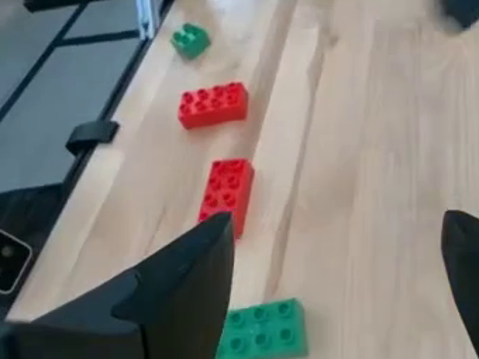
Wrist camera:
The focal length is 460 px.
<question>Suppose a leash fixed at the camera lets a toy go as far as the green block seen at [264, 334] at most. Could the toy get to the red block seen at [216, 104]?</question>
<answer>no</answer>
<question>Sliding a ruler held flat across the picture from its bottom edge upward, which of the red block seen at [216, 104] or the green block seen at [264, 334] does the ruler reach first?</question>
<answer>the green block</answer>
